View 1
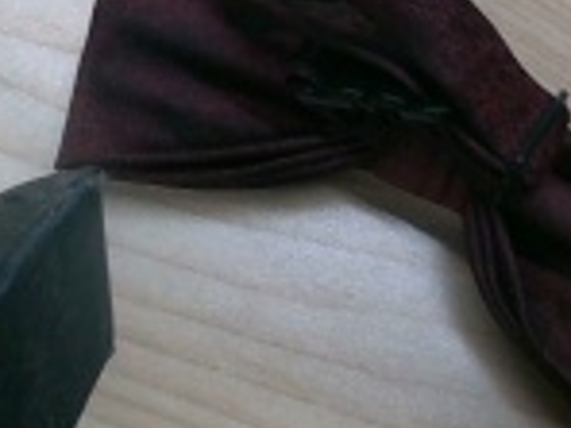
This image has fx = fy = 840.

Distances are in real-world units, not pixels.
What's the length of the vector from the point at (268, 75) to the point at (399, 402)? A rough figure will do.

55 millimeters

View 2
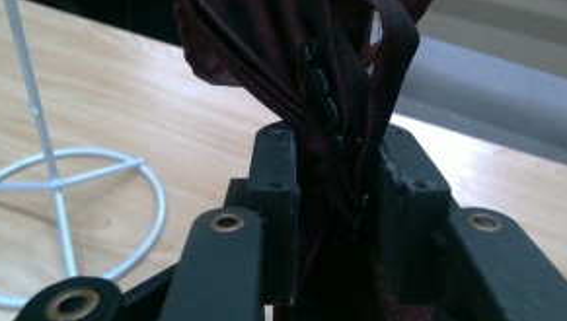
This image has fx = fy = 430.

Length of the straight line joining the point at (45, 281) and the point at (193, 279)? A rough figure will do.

252 millimeters

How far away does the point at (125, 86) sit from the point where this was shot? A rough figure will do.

427 millimeters

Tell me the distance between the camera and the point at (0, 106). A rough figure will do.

382 millimeters

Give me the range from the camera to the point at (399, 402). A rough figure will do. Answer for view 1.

133 millimeters

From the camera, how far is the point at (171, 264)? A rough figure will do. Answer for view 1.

140 millimeters

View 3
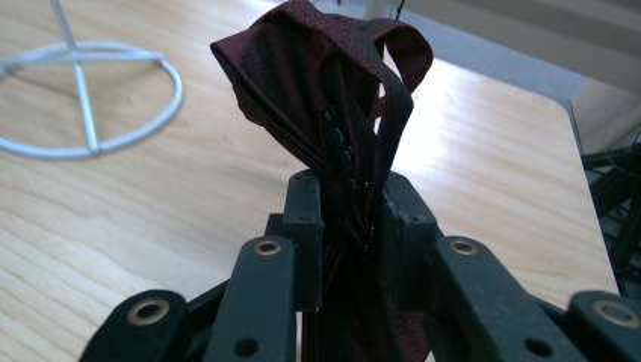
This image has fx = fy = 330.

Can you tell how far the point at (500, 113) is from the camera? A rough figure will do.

336 millimeters

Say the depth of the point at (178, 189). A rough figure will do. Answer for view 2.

334 millimeters

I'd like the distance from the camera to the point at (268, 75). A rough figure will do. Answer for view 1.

125 millimeters

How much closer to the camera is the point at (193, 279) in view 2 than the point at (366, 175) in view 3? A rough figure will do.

33 millimeters

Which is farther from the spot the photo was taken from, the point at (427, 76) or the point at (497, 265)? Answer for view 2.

the point at (427, 76)

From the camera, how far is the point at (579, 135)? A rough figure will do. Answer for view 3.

1572 millimeters

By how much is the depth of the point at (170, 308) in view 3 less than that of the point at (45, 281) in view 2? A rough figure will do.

209 millimeters

